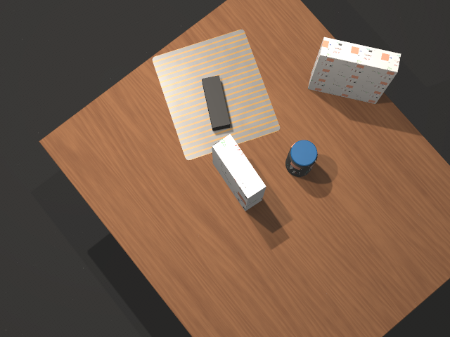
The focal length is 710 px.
Compute the depth of the point at (313, 280) in camera coordinates. ~205 centimetres
Tell me the distance between the point at (313, 280) and the jar at (301, 158). ~36 centimetres
Which object lies further away from the lens, the point at (168, 326) or the box at (238, 173)? The point at (168, 326)
camera to the jar at (301, 158) distance pls ~198 centimetres
